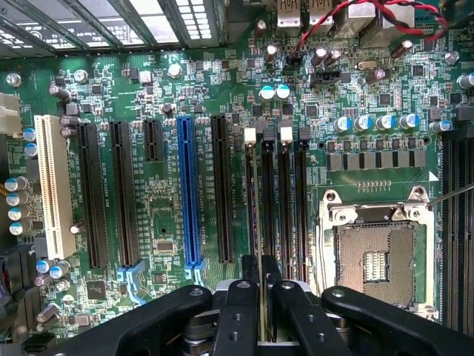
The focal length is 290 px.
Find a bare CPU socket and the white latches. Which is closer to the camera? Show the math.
Bare CPU socket: at (374, 259), depth ≈ 18.7 cm
White latches: at (250, 135), depth ≈ 16.5 cm
Compare the depths: 16.5 < 18.7
Closer: white latches
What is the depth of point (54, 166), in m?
0.170
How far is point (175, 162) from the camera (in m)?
0.185
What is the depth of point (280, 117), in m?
0.182
